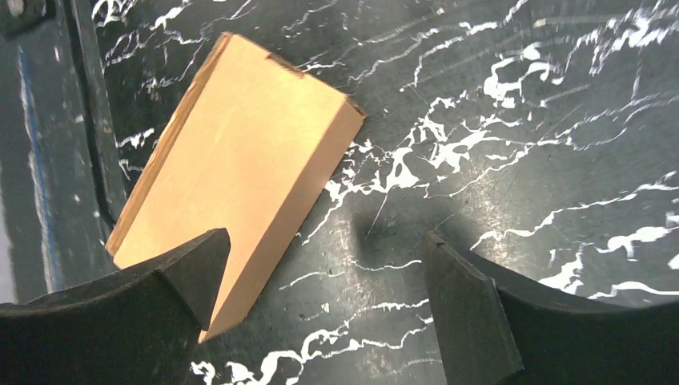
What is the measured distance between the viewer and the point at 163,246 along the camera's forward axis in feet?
0.767

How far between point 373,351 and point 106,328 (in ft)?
0.659

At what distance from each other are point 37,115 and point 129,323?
390 mm

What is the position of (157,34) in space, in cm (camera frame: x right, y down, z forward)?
(-16.4, -14.4, 30.8)

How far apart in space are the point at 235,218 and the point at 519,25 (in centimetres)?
22.1

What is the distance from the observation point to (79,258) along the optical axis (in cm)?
32.5

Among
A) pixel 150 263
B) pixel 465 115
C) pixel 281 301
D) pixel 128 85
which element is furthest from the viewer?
pixel 128 85

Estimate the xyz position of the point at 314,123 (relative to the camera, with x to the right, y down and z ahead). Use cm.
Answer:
(-1.5, -4.3, 20.6)

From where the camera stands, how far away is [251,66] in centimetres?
21.9

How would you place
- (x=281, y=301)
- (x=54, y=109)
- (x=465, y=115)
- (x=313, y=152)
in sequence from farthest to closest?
(x=54, y=109) → (x=281, y=301) → (x=465, y=115) → (x=313, y=152)

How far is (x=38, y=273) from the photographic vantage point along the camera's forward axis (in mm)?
336

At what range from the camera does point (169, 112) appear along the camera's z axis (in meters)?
0.300

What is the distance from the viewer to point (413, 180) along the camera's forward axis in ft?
0.781

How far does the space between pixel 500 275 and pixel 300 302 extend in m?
0.190

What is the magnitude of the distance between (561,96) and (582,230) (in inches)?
3.28

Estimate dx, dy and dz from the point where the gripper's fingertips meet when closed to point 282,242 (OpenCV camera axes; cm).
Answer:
(-3.2, 1.5, 9.3)

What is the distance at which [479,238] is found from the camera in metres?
0.225

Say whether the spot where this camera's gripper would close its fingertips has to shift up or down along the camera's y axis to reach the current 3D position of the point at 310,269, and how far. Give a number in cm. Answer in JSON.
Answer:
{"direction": "down", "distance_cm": 3.6}

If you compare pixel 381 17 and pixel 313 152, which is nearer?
pixel 313 152

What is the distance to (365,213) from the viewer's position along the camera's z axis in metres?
0.247

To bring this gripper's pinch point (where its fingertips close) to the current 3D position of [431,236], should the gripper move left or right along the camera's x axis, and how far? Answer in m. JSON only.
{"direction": "right", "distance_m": 0.043}

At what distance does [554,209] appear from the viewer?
0.213m

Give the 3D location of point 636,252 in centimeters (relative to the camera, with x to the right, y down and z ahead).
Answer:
(17.3, 3.3, 20.0)

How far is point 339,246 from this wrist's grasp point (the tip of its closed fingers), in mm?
104

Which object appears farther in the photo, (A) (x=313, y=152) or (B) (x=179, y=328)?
(A) (x=313, y=152)

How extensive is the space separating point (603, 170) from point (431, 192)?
0.101 meters

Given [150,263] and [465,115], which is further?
[465,115]
